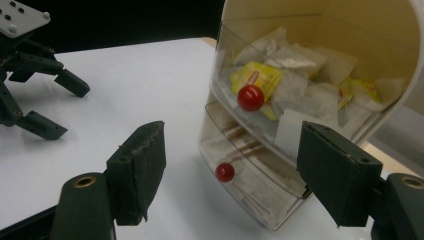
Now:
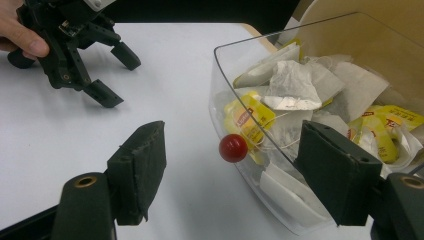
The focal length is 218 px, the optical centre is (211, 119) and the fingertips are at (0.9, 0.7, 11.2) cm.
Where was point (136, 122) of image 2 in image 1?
[86, 151]
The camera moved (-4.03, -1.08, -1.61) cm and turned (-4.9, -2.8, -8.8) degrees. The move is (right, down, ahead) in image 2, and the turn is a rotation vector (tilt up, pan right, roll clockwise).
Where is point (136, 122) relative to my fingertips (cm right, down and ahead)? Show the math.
In image 1: (86, 151)
Lens distortion: small
With the camera's turn undone = (86, 151) rotated by (4.9, 2.8, 8.8) degrees = (98, 114)
Shift in x = 98 - 136 = -38 px
Pixels from centre = 98 - 211 = -113 px
Depth = (focal length × move right - pixels from centre × move ahead) / shift = (218 × (-4.03) - (-113) × (-1.61)) / (-38) = (-878.54 - 181.93) / (-38) = -1060.47 / (-38) = 27.9 cm
Right of the camera = (x - centre x) × depth / focal length = (136 - 211) × 27.9 / 218 = -9.6 cm
Down from the camera = (y - centre y) × depth / focal length = (122 - 119) × 27.9 / 218 = 0.4 cm
Offset = (right, down, depth) - fingertips = (-9.6, 0.4, 27.9) - (0.9, 0.7, 11.2) = (-10.5, -0.3, 16.7) cm
If I closed now, would that point be between the fingertips? no
